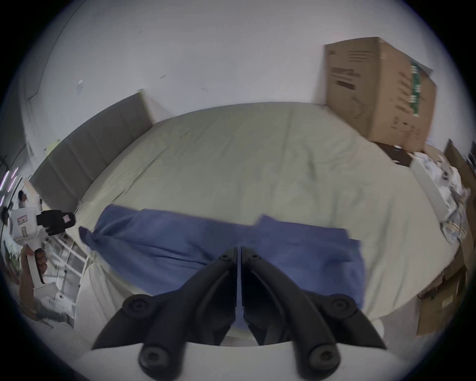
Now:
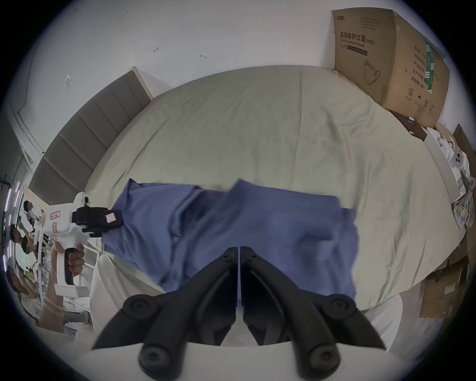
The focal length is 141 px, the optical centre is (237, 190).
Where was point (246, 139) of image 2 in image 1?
[233, 176]
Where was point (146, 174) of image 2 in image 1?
[143, 198]
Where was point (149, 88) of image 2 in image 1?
[153, 113]
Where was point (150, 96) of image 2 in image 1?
[153, 120]
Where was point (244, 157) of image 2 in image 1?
[230, 192]
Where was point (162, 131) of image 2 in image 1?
[161, 159]
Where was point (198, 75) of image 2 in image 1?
[199, 106]
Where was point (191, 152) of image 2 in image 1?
[185, 183]
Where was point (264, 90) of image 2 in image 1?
[256, 129]
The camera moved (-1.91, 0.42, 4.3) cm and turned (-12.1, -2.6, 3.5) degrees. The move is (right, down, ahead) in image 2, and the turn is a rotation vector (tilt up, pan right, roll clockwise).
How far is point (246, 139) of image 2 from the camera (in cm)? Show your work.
In image 1: (233, 176)
Lens distortion: small
Without the rotation = (233, 176) rotated by (12.1, 2.6, -3.5) degrees = (238, 145)
Parallax in x = 238 - 246 = -8 px, too small to triangulate
Estimated depth ~ 30.6 cm
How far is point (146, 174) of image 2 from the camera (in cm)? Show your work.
In image 1: (143, 198)
Lens distortion: too large to triangulate
Estimated depth ~ 33.2 cm
